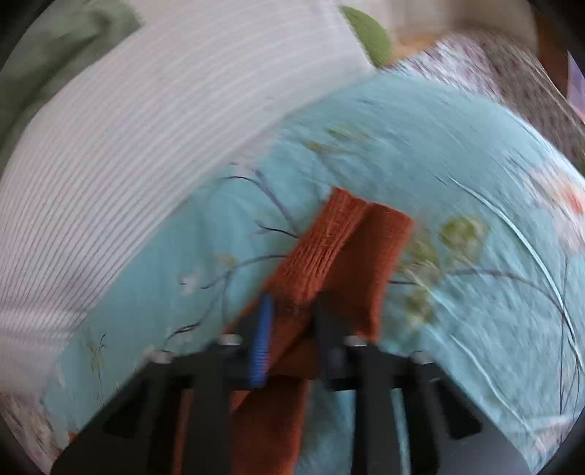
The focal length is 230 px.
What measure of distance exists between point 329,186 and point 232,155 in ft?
0.390

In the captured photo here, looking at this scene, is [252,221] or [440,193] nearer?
[440,193]

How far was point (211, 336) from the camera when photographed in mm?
128

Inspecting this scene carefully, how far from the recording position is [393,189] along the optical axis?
0.122 metres

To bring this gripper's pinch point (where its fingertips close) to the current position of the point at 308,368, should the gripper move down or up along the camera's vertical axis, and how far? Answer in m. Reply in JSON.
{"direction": "down", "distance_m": 0.020}

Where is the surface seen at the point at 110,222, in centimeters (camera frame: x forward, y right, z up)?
(19.1, -20.1, 2.1)

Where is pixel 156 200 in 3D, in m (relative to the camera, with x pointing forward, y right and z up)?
(0.212, -0.146, 0.044)

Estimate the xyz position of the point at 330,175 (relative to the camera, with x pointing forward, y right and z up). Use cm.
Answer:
(14.6, 2.7, 4.4)

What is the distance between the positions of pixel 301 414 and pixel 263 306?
59 mm

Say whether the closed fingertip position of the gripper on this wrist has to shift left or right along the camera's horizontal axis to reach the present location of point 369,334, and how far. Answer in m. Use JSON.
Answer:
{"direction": "right", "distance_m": 0.034}

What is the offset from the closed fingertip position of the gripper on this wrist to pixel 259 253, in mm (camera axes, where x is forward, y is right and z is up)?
(12, -20, 28)

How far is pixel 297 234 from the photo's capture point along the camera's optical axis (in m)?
0.135

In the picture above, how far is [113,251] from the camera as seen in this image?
20.5 centimetres

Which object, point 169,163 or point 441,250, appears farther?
point 169,163

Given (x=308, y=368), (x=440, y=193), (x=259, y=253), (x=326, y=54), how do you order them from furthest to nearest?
(x=326, y=54) > (x=259, y=253) > (x=440, y=193) > (x=308, y=368)

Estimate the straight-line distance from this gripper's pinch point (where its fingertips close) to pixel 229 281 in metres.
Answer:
0.043

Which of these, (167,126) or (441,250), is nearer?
(441,250)

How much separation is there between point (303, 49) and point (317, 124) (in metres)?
0.151

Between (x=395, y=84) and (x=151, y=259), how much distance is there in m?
0.307

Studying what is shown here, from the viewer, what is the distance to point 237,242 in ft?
0.503

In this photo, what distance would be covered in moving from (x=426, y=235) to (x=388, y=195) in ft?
0.111

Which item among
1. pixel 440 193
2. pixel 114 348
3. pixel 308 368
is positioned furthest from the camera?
pixel 114 348

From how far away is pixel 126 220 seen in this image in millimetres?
201

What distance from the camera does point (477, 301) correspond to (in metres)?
0.077

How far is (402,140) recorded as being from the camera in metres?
0.134

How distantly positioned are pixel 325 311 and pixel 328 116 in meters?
0.168

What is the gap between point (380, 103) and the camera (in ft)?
0.532
